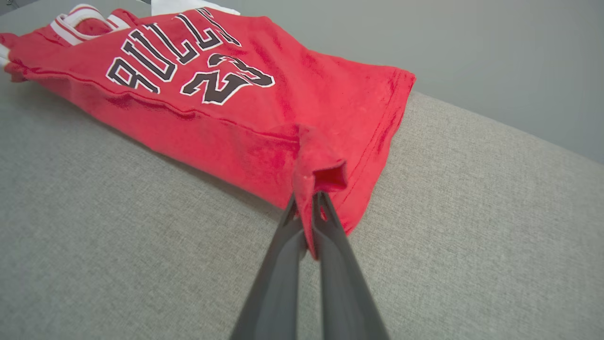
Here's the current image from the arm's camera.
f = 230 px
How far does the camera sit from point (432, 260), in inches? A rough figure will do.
Roughly 6 inches
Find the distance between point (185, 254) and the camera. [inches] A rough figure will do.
Roughly 6 inches
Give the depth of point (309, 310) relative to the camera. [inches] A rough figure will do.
Roughly 6 inches
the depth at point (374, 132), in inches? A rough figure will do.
Roughly 8 inches
